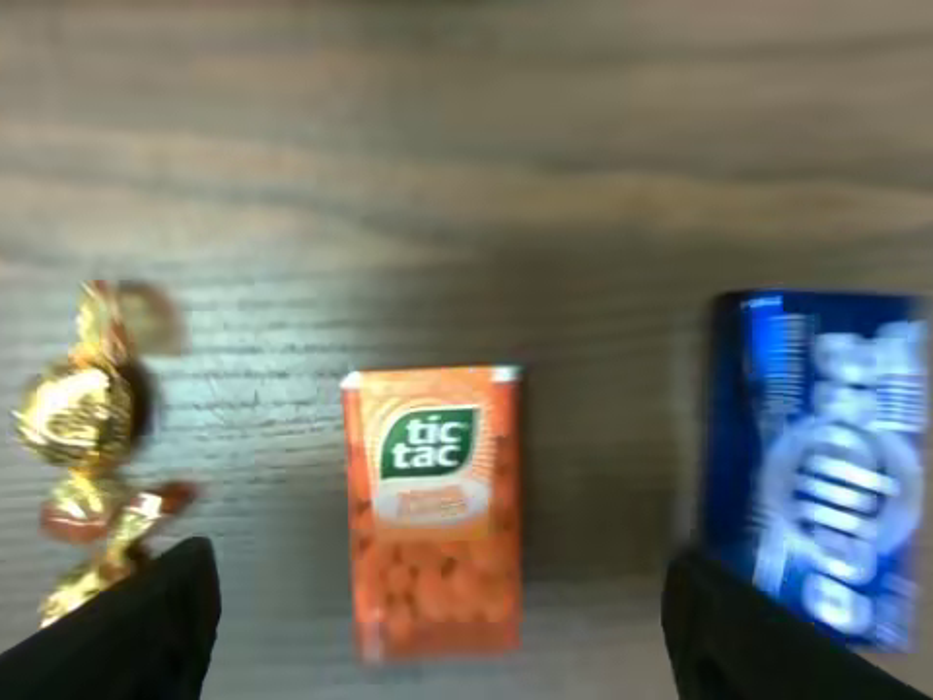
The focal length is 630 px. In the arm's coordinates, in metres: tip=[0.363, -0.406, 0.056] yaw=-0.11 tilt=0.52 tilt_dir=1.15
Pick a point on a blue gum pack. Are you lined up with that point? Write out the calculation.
Blue gum pack: at (815, 489)
Where the gripper would land: (408, 522)
Error right in the picture ≈ 0.084 m
Error up in the picture ≈ 0.008 m
Picture right, in the arm's axes = (cos(yaw), sin(yaw)) = (cos(-0.11), sin(-0.11)) = (0.994, -0.110)
Picture up, in the arm's axes = (-sin(yaw), cos(yaw)) = (0.110, 0.994)
Move = error right * picture right + error up * picture up = 0.084 * (0.994, -0.110) + 0.008 * (0.110, 0.994) = (0.084, -0.001) m
New position = tip + move = (0.363, -0.406) + (0.084, -0.001) = (0.447, -0.407) m
Distance to move = sqrt(0.084^2 + (-0.001)^2) = 0.084 m
Lined up (within 0.02 m)? 0.084 >= 0.02, so no
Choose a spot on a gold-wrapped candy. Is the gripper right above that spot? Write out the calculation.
Gold-wrapped candy: at (82, 417)
Where the gripper would land: (408, 522)
Error right in the picture ≈ -0.073 m
Error up in the picture ≈ 0.021 m
Picture right, in the arm's axes = (cos(yaw), sin(yaw)) = (cos(-0.11), sin(-0.11)) = (0.994, -0.110)
Picture up, in the arm's axes = (-sin(yaw), cos(yaw)) = (0.110, 0.994)
Move = error right * picture right + error up * picture up = -0.073 * (0.994, -0.110) + 0.021 * (0.110, 0.994) = (-0.070, 0.029) m
New position = tip + move = (0.363, -0.406) + (-0.070, 0.029) = (0.293, -0.377) m
Distance to move = sqrt((-0.070)^2 + 0.029^2) = 0.076 m
Lined up (within 0.02 m)? 0.076 >= 0.02, so no
